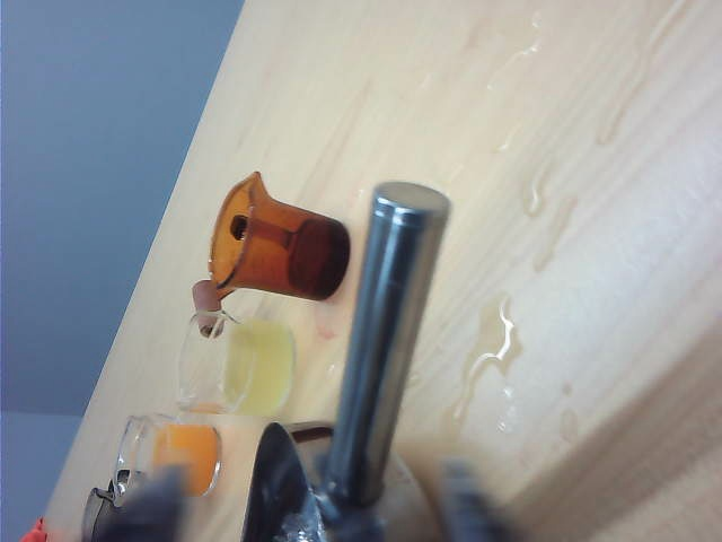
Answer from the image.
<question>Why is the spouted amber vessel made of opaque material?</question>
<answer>The spouted amber vessel is not opaque; it is see-through.</answer>
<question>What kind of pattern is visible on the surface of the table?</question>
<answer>A pale wood grain</answer>
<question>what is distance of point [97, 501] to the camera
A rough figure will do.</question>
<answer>approximately 17 in</answer>
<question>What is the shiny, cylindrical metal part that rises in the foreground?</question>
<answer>A metal handle</answer>
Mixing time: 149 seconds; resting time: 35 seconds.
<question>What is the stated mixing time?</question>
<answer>149 seconds</answer>
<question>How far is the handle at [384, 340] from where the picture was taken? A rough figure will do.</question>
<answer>approximately 5 in</answer>
